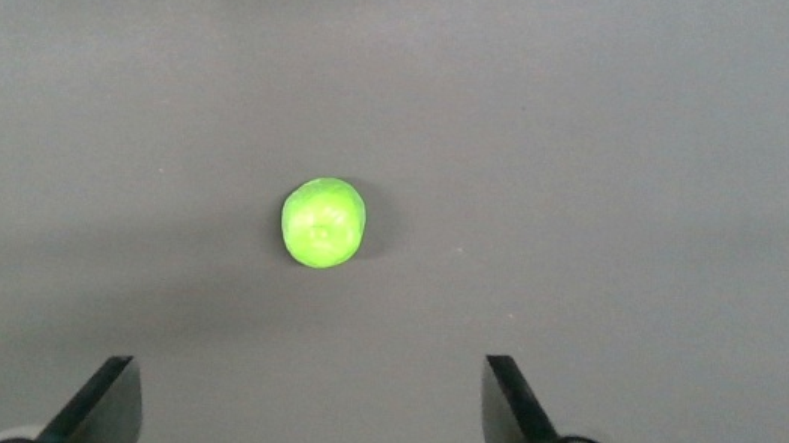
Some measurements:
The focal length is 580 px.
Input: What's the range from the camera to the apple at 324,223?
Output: 47.7cm
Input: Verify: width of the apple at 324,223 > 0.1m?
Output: No
